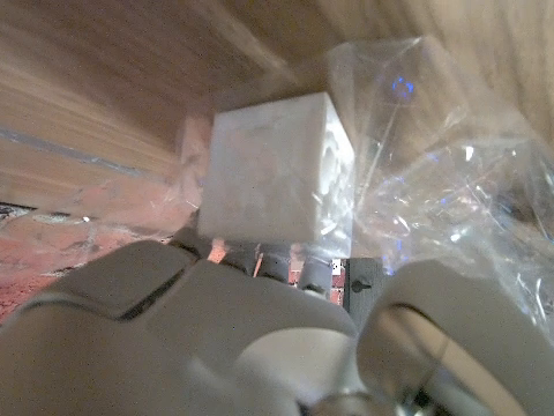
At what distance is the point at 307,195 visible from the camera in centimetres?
8.3

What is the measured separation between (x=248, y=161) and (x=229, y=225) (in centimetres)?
2.3

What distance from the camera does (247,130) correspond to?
0.098m

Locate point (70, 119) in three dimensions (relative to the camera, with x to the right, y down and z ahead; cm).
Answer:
(-10.4, -4.1, 14.1)

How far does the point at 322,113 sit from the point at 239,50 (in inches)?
1.33

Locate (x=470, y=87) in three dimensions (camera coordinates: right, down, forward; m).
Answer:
(0.070, -0.040, 0.089)

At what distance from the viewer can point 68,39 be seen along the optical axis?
0.304ft

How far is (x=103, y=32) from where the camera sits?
0.290 ft

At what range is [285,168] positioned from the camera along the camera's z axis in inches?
3.47

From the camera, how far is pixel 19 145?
178 millimetres

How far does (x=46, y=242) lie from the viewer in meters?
0.369

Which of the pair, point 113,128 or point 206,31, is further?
point 113,128

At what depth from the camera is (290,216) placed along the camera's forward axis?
0.085 metres

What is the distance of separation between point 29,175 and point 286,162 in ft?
0.851

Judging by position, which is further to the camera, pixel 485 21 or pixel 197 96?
pixel 197 96

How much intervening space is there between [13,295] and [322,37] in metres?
0.457

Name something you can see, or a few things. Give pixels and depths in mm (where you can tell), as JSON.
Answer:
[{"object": "cellophane", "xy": [464, 198]}, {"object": "small box", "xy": [272, 173], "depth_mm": 90}]

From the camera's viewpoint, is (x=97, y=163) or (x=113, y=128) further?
(x=97, y=163)
